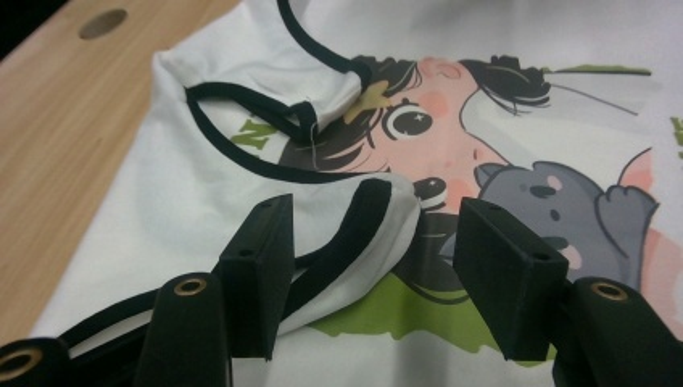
* **the shirt at (x=202, y=160) distance from lens:** 19.9 cm
* **depth reading for pixel (x=648, y=158):** 14.8 cm
* **pixel (x=268, y=131)/pixel (x=464, y=318) closer to camera:** Pixel (x=464, y=318)
* **estimated 3D distance, pixel (x=625, y=60) to the shirt at (x=202, y=160):** 23.3 cm
* **line length pixel (x=648, y=158) to pixel (x=268, y=131):** 18.3 cm
